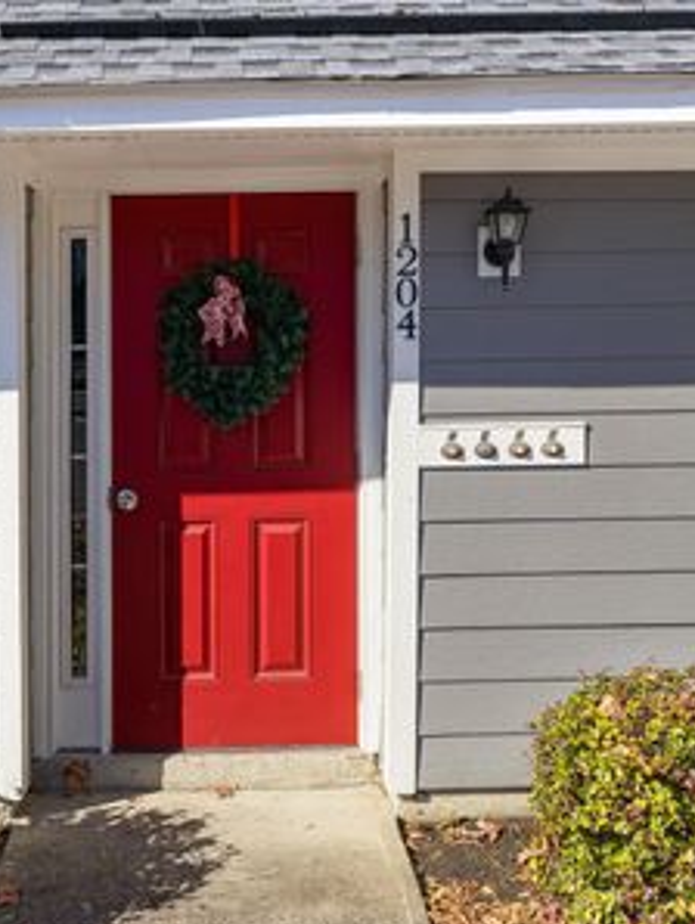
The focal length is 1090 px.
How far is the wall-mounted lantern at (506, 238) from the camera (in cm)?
369.5
